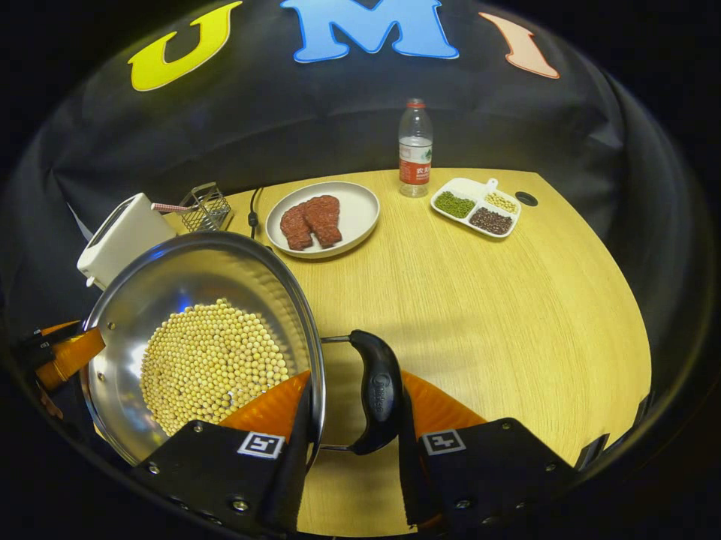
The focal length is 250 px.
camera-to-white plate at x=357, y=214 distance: 43.2 cm.
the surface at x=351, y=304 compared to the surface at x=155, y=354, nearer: The surface at x=155, y=354.
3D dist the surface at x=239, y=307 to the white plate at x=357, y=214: 29.8 cm.
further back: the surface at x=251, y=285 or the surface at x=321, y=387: The surface at x=251, y=285.
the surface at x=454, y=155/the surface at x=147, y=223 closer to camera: The surface at x=147, y=223.
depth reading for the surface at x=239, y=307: 20.2 cm.
